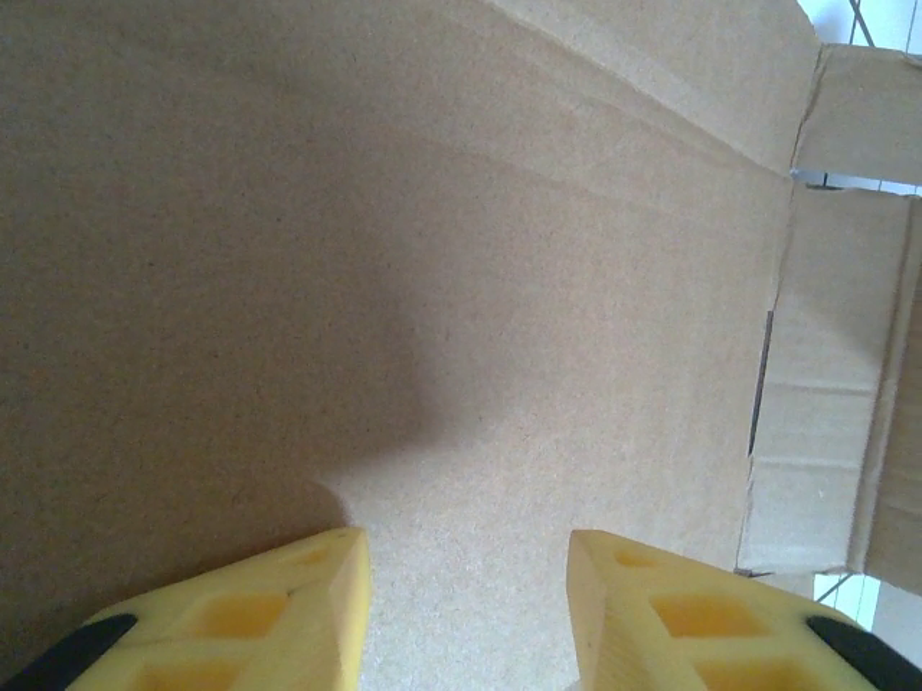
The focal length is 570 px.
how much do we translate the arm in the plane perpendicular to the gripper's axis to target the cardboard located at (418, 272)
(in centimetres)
Along its own axes, the gripper should go toward the cardboard located at (418, 272) by 0.9 centimeters to the left and 4.0 centimeters up.
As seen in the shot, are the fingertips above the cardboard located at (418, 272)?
No.
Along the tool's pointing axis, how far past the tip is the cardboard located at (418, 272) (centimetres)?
In the gripper's forward direction, the gap from the tips to the cardboard located at (418, 272) measures 2.7 centimeters.
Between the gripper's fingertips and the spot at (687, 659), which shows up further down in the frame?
The spot at (687, 659) is further down in the frame.
